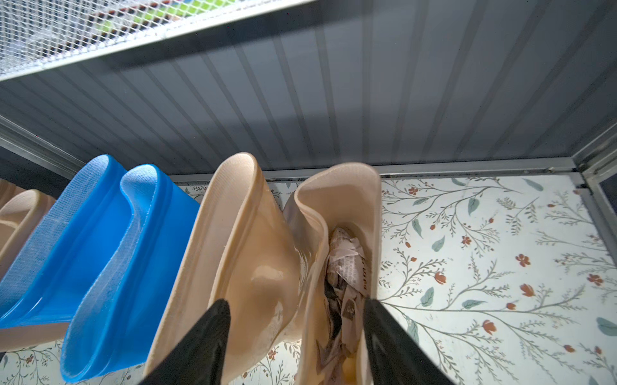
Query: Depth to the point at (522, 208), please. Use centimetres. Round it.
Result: 35 cm
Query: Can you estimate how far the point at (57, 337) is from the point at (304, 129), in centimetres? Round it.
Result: 44 cm
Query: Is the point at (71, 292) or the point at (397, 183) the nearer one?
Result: the point at (71, 292)
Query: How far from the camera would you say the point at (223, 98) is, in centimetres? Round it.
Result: 38 cm
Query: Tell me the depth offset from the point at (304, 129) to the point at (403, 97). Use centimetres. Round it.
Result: -8 cm
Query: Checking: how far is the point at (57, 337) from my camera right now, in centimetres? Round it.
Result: 26 cm
